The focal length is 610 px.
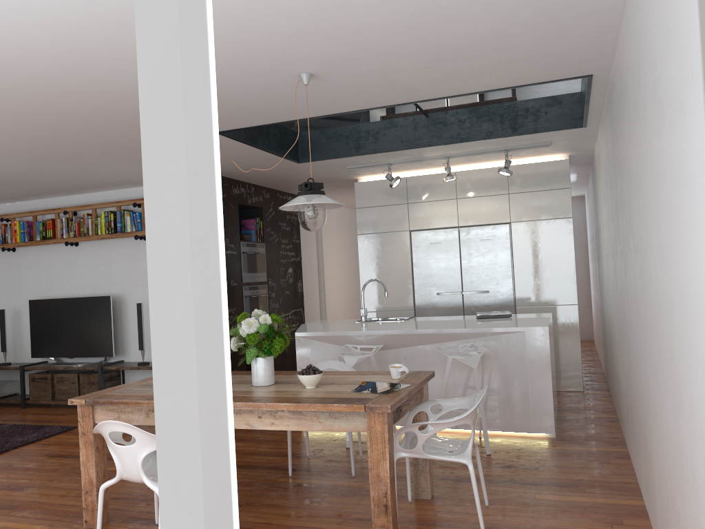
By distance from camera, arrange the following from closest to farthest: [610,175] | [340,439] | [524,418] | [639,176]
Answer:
[639,176], [610,175], [524,418], [340,439]

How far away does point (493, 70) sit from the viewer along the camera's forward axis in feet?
11.9

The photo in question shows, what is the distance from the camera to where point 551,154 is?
255 inches

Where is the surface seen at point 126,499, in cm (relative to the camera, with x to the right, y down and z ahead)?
(-144, 150, 388)

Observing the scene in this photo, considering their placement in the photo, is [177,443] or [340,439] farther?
[340,439]

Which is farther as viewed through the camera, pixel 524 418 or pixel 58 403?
pixel 58 403

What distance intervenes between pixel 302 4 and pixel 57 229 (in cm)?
579

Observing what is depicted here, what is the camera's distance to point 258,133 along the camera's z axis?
5321 millimetres

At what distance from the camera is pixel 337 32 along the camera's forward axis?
292 cm

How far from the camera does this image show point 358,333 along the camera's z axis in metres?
5.17

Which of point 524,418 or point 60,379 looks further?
point 60,379

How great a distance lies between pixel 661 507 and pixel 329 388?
1.66 m

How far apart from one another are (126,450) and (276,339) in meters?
0.98

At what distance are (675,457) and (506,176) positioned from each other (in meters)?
4.78

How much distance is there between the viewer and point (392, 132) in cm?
579

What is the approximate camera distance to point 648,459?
3.05 metres

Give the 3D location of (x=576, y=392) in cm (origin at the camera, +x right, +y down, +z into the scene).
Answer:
(232, 133, 633)

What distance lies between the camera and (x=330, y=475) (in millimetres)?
4133

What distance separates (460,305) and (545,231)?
3.96 ft

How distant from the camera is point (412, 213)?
6982 millimetres

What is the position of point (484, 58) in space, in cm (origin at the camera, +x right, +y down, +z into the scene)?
(73, -115, 339)

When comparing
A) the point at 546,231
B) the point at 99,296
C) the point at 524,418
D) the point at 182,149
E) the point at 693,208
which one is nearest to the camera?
the point at 182,149

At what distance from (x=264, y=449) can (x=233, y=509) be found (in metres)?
3.96
